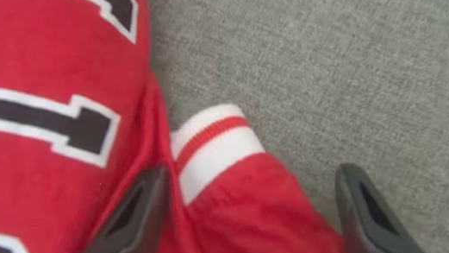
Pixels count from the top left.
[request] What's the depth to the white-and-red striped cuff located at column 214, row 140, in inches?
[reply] About 3.7 inches
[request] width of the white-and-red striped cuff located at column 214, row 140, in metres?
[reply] About 0.019 metres
